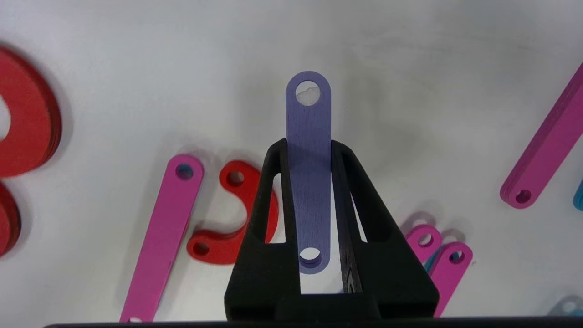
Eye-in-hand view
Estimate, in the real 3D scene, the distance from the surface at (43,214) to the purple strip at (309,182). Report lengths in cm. The real-world distance between the surface at (43,214) and the purple strip at (309,182) is approximately 16.5 centimetres.
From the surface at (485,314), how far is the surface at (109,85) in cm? The Euclidean distance from the surface at (485,314) to the surface at (109,85) measures 28.4 centimetres.
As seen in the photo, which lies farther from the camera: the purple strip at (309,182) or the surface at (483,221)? In this photo, of the purple strip at (309,182) and the surface at (483,221), the more distant one is the surface at (483,221).
